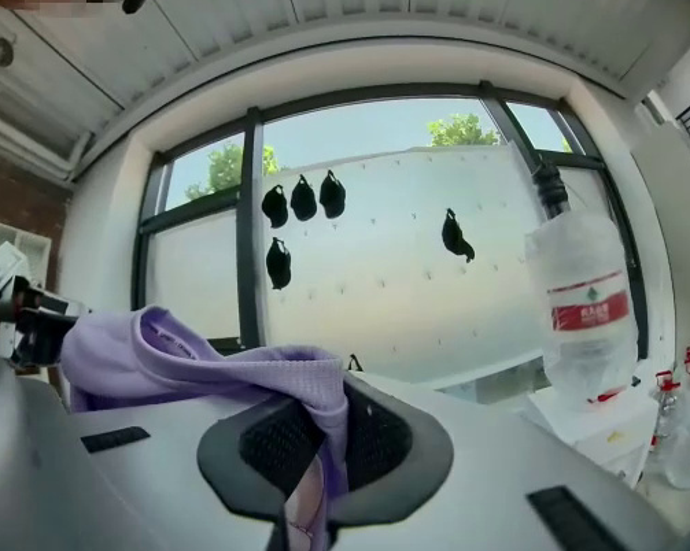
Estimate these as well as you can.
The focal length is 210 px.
point (202, 192) depth estimate:
112.3 centimetres
spatial distance point (218, 254) to point (203, 214):
29.8 centimetres
point (202, 192) to point (227, 261) straight line:
56.7 centimetres
depth to point (203, 214):
105.8 centimetres
point (227, 261) depth estimate:
99.9 centimetres
range to point (324, 285):
97.4 centimetres
